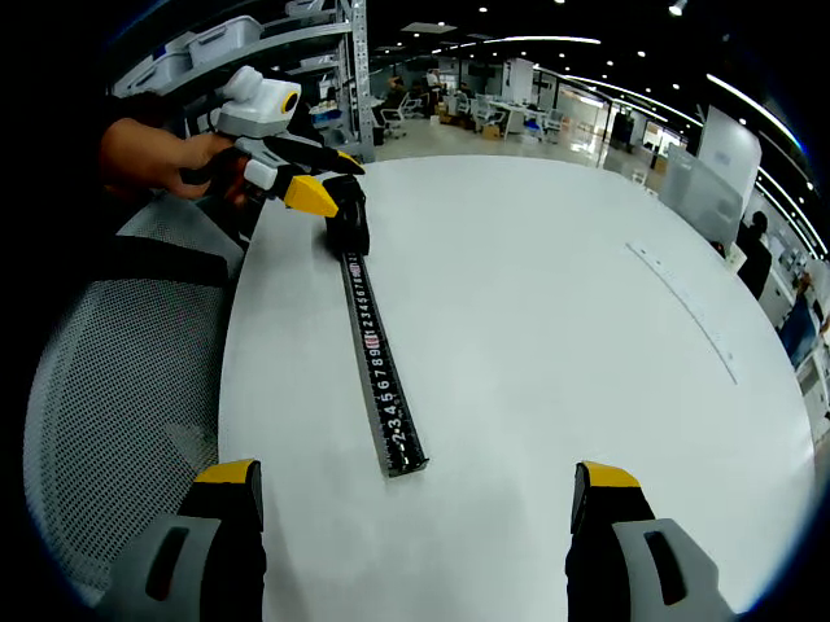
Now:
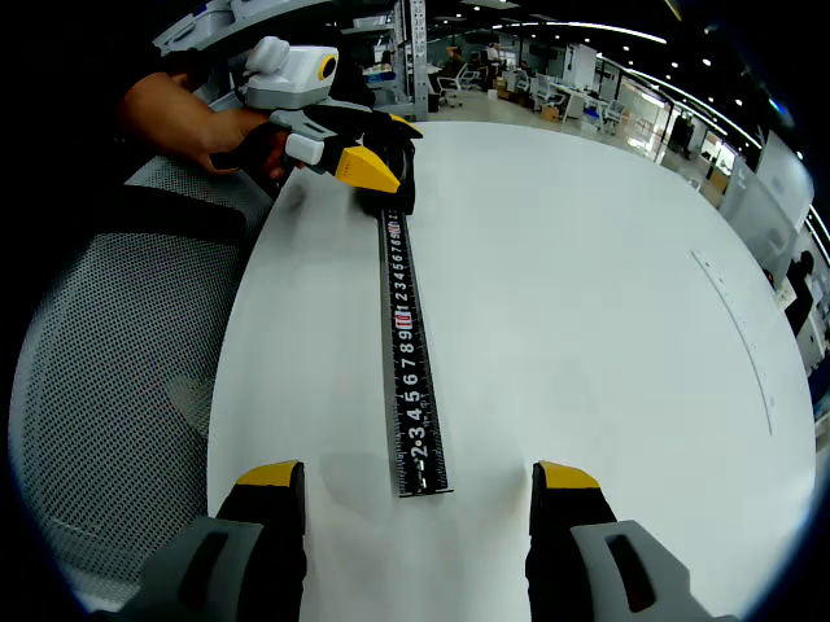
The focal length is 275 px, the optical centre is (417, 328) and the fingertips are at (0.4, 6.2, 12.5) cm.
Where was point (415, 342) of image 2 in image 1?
[383, 357]
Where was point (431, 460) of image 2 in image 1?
[408, 442]
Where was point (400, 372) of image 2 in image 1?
[374, 380]
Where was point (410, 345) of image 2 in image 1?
[380, 359]
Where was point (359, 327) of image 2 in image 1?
[336, 352]
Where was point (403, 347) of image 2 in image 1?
[375, 362]
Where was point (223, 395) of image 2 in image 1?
[225, 423]
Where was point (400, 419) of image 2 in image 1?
[379, 414]
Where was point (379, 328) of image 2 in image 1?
[353, 352]
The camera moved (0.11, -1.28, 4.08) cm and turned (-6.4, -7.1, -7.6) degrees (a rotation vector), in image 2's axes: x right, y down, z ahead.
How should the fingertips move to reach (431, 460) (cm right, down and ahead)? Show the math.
Match in image 1: (408, 442)
Lens distortion: small
With the camera's turn undone = (408, 442) rotated by (6.4, 7.1, 7.6) degrees = (429, 408)
Parallax in y = 408 − 460 = -52 px
Pixels from centre = 408 − 328 = 80 px
Depth = (focal length × move down − pixels from centre × move ahead) / parallax = (275 × (-1.28) − 80 × 4.08) / (-52) = (-352 − 326.4) / (-52) = -678.4 / (-52) = 13.0 cm
Right of the camera ≈ 0.7 cm
Down from the camera ≈ 6.8 cm
From the fingertips = (right, down, depth) − fingertips = (0.7, 6.8, 13.0) − (0.4, 6.2, 12.5) = (0.3, 0.6, 0.5) cm
Between the fingers? yes
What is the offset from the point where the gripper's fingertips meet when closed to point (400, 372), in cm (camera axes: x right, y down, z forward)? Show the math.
Match in image 1: (374, 380)
Lens distortion: small
With the camera's turn undone = (374, 380) rotated by (6.4, 7.1, 7.6) degrees = (404, 345)
Parallax in y = 345 − 372 = -27 px
Pixels from centre = 345 − 328 = 17 px
Depth = (focal length × move down − pixels from centre × move ahead) / parallax = (275 × (-1.28) − 17 × 4.08) / (-27) = (-352 − 69.36) / (-27) = -421.36 / (-27) = 15.6 cm
Right of the camera = (x − centre x) × depth / focal length = (400 − 417) × 15.6 / 275 = -1.0 cm
Down from the camera = (y − centre y) × depth / focal length = (372 − 328) × 15.6 / 275 = 2.5 cm
From the fingertips = (right, down, depth) − fingertips = (-1.0, 2.5, 15.6) − (0.4, 6.2, 12.5) = (-1.4, -3.7, 3.1) cm
Between the fingers? no
